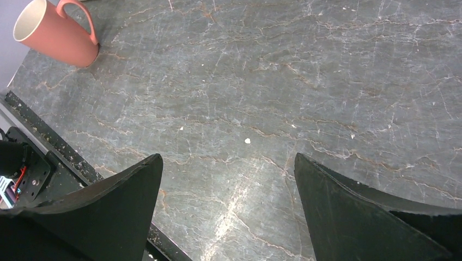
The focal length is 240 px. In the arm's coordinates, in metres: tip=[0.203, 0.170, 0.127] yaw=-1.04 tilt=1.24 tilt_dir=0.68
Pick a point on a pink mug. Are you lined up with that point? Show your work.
Pink mug: pixel (47, 31)
Where the gripper would land if lowered straight down: (273, 179)
Offset right in the image ≈ -0.321 m
Offset up in the image ≈ 0.233 m
Image right, in the arm's axes = (cos(yaw), sin(yaw)) = (cos(-1.04), sin(-1.04)) = (0.506, -0.862)
Image up, in the arm's axes = (-sin(yaw), cos(yaw)) = (0.862, 0.506)
Move = offset right · image right + offset up · image up = -0.321 · (0.506, -0.862) + 0.233 · (0.862, 0.506) = (0.038, 0.395) m
Goal = tip + move = (0.203, 0.170) + (0.038, 0.395) = (0.241, 0.565) m
Length of the move = √(0.038² + 0.395²) = 0.397 m
Lined up (within 0.02 m)? 0.397 ≥ 0.02, so no
